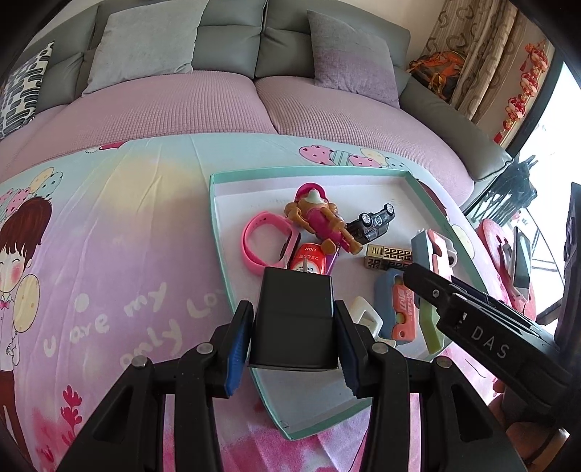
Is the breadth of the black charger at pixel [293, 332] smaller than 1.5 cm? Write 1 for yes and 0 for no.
0
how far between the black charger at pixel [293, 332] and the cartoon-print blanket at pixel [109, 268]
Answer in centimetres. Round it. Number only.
17
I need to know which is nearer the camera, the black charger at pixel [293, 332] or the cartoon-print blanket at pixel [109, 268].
black charger
